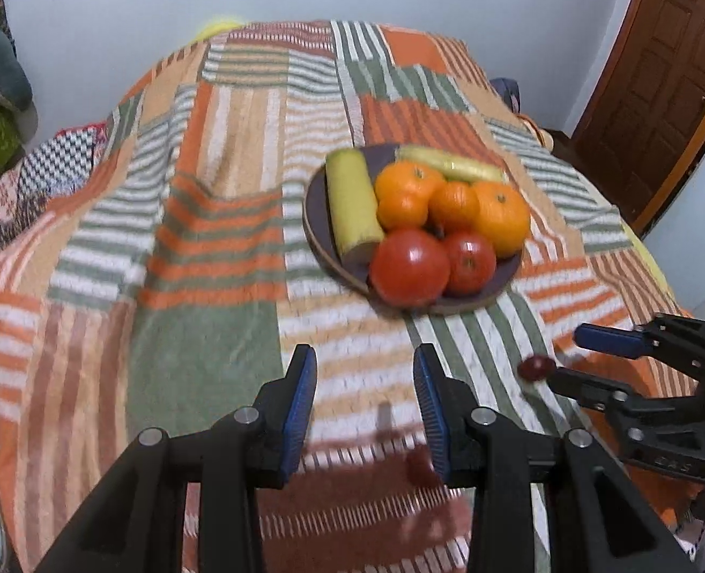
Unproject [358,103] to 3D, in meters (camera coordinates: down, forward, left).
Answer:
(-0.229, 0.369, -0.006)

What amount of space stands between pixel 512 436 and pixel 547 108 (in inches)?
89.15

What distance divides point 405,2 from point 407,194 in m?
1.311

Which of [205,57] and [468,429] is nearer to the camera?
[468,429]

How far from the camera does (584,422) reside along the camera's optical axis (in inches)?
6.85

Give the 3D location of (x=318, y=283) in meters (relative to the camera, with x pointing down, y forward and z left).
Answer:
(-0.002, 0.233, 0.024)

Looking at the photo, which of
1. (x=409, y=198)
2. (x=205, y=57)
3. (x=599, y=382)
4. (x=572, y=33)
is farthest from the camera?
(x=572, y=33)

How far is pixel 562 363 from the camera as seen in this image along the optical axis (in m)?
0.206

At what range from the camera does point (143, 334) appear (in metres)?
0.188

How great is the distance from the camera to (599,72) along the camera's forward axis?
1287mm

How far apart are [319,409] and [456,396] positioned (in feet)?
0.370

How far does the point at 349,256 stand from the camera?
0.222m

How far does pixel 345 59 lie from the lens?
1.437ft

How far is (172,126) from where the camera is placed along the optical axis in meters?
0.272

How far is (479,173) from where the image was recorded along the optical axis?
0.268m

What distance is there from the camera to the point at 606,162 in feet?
4.880

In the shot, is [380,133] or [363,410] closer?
[363,410]

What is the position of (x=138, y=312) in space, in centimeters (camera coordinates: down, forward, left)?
(1.9, 19.0, 14.6)

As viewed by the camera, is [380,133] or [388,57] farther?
[388,57]

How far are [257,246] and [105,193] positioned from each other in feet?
0.671

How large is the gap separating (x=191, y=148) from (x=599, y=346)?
36.3 centimetres

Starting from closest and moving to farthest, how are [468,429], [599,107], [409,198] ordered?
1. [468,429]
2. [409,198]
3. [599,107]

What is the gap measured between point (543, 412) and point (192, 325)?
24.2cm
